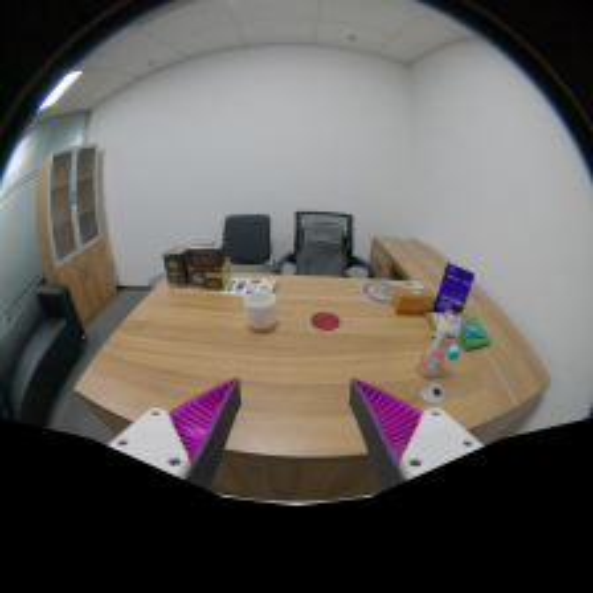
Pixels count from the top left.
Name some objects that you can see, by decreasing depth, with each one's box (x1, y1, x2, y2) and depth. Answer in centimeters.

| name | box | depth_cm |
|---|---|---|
| black office chair | [222, 214, 273, 273] | 174.2 |
| black office chair | [275, 212, 376, 278] | 150.2 |
| dark brown box | [188, 259, 230, 289] | 82.9 |
| dark brown box | [161, 246, 188, 286] | 82.9 |
| dark brown box | [185, 241, 225, 267] | 78.8 |
| orange box | [392, 286, 434, 315] | 71.8 |
| red round coaster | [312, 312, 339, 331] | 70.6 |
| blue box | [434, 262, 474, 312] | 68.3 |
| white mug | [244, 291, 275, 331] | 60.4 |
| green packet | [458, 318, 492, 349] | 60.1 |
| clear plastic bottle | [418, 302, 463, 376] | 42.5 |

